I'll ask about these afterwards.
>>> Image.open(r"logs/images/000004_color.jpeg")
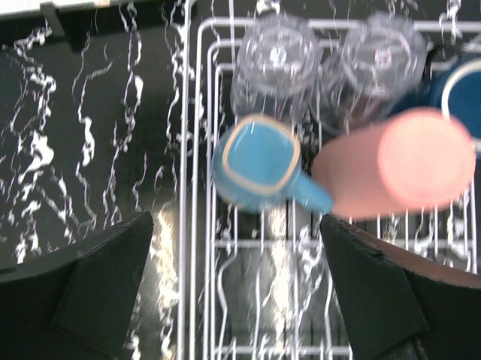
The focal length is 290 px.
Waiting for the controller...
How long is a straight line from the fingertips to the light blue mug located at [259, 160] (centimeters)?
6.5 cm.

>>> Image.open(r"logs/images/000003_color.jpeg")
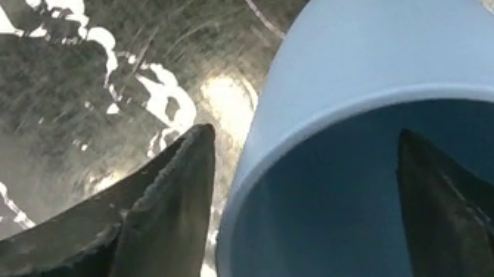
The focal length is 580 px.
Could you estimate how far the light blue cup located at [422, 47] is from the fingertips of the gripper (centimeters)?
5.4 cm.

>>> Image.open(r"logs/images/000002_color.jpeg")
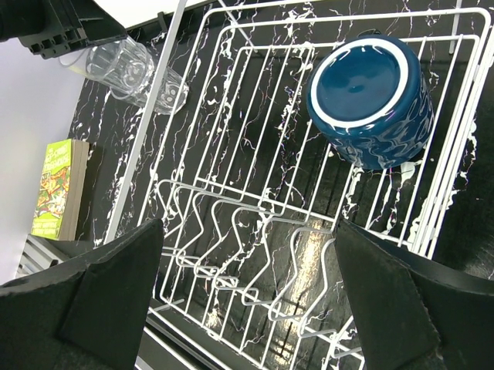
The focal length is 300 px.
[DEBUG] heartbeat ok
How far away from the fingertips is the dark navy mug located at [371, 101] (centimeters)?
13.4 cm.

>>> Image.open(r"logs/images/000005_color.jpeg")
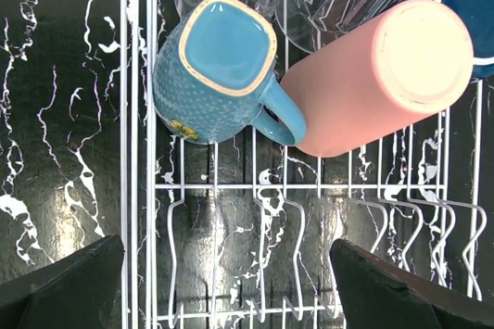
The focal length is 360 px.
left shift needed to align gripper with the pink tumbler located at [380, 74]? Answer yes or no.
No.

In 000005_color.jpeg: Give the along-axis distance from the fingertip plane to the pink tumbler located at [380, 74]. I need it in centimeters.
8.5 cm.

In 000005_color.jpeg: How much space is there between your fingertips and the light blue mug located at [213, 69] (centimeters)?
9.7 cm.

